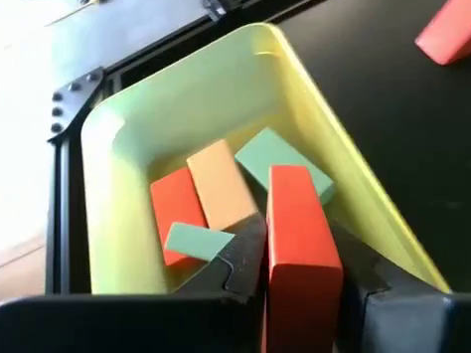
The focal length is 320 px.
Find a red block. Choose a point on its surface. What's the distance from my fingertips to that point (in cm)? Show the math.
Where the fingertips would meet: at (290, 233), depth ≈ 11.0 cm
Red block: at (305, 267), depth ≈ 6.4 cm
Forward = object depth - fingertip depth = 6.4 - 11.0 = -4.6 cm
Right of the fingertips ≈ -0.1 cm
Down from the fingertips ≈ -0.1 cm
Straight-line distance = √(forward² + right² + down²) = √((-4.6)² + (-0.1)² + (-0.1)²) = 4.6 cm
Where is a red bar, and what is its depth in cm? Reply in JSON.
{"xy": [173, 192], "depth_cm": 21.3}
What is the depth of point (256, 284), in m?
0.062
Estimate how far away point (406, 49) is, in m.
0.236
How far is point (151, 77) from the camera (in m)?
0.193
